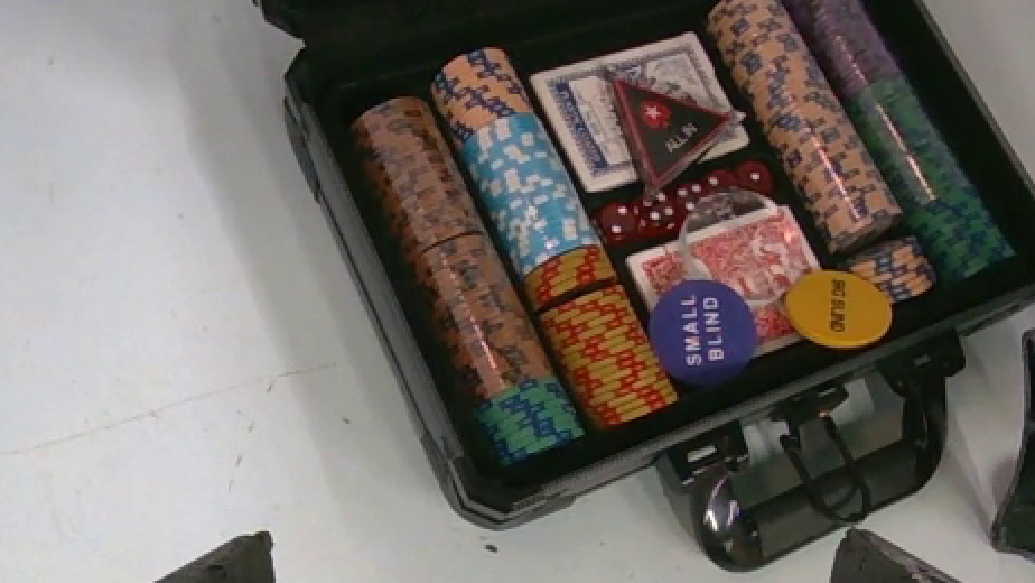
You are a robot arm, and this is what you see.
From this photo, how wide is the yellow disc at pixel column 841, row 310?
[1] 4.8 centimetres [2] 9.3 centimetres
-> 1
From this photo, how wide is the blue disc at pixel column 702, row 328?
[1] 4.6 centimetres [2] 7.4 centimetres
-> 1
If I'm looking through this camera, how far away is the yellow disc at pixel column 841, row 310?
[1] 69.1 centimetres [2] 27.2 centimetres [3] 110.2 centimetres [4] 43.3 centimetres
-> 4
